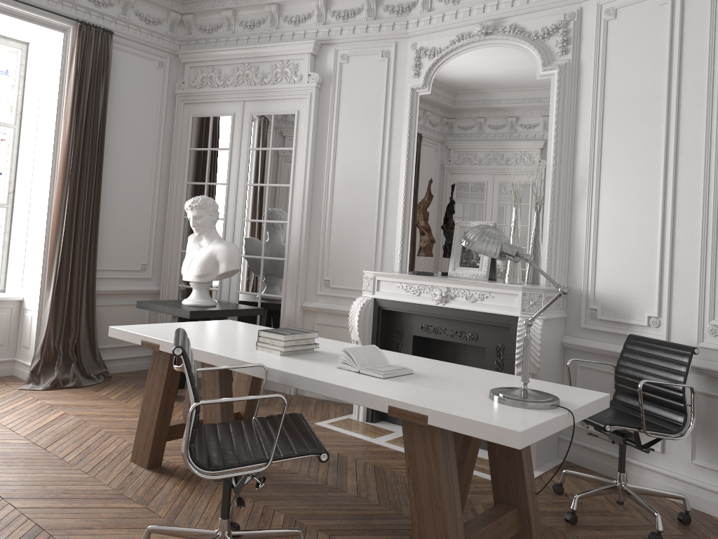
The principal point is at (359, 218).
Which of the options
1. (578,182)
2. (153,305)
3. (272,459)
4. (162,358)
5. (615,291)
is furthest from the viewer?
(153,305)

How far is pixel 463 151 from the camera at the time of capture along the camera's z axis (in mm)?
4805

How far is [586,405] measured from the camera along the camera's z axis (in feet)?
8.14

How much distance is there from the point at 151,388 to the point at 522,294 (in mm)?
2324

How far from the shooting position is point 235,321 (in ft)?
14.1

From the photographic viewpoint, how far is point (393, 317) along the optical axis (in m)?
4.78

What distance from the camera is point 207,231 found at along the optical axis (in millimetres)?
5162

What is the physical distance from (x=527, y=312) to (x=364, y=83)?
8.28 ft

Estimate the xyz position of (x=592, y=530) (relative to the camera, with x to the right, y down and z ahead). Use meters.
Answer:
(1.15, 1.54, 3.06)

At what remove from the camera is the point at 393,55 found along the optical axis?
17.5ft

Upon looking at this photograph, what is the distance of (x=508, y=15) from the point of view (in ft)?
15.3

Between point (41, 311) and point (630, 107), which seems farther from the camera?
point (41, 311)

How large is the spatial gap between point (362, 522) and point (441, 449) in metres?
0.96

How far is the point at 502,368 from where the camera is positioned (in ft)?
13.7

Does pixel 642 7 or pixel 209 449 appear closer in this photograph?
pixel 209 449

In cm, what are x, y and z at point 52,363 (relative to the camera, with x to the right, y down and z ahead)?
(-257, 121, 520)

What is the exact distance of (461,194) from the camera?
479cm

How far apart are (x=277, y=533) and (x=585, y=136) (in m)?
3.14

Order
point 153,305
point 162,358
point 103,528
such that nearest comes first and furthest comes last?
1. point 103,528
2. point 162,358
3. point 153,305

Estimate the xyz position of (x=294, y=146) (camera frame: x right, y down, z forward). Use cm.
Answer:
(-59, -66, 559)

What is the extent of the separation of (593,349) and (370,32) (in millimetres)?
3169

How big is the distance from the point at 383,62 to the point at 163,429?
3421 mm

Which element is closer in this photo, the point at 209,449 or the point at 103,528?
the point at 209,449
